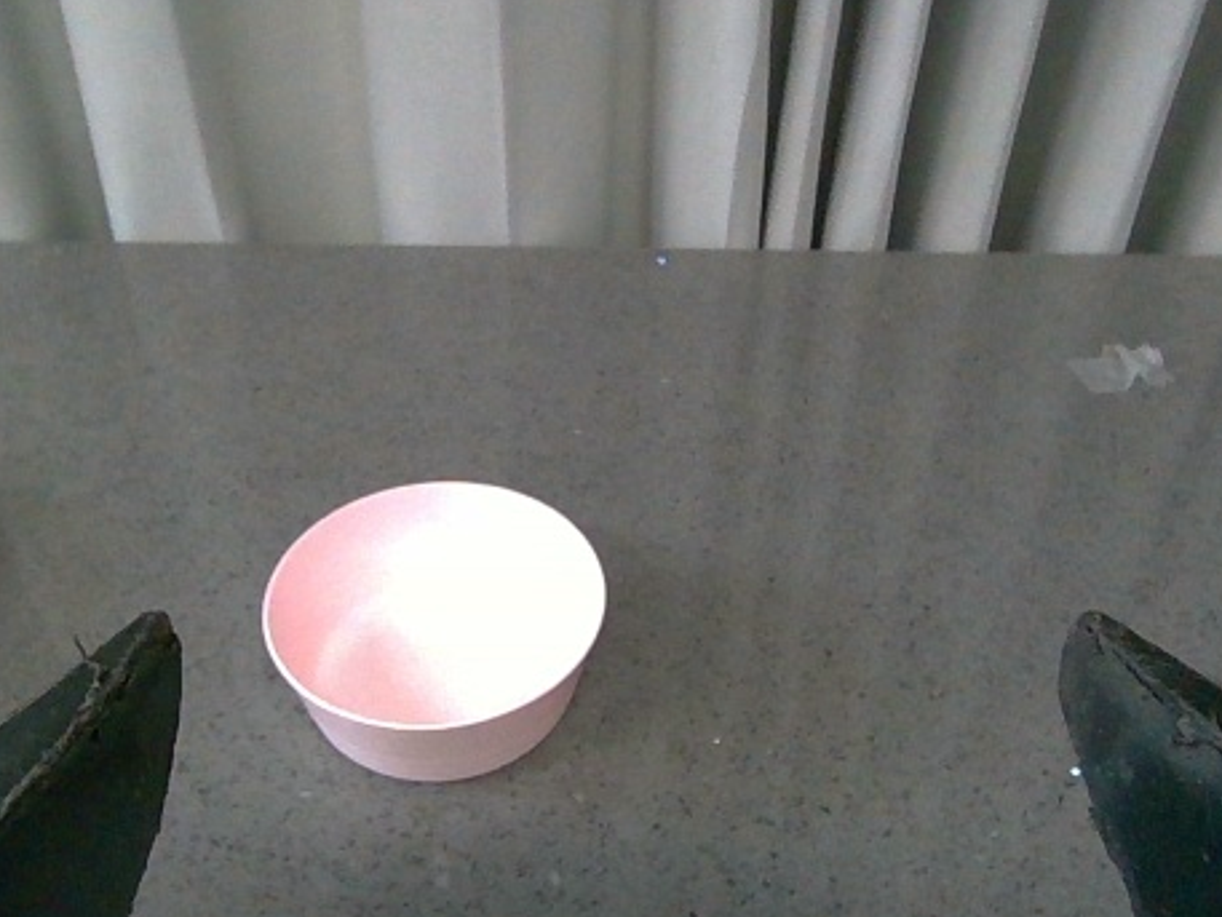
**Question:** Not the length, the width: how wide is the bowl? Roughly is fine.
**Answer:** It's about 12 cm across.

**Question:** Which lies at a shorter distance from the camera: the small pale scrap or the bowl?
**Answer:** Going with the bowl.

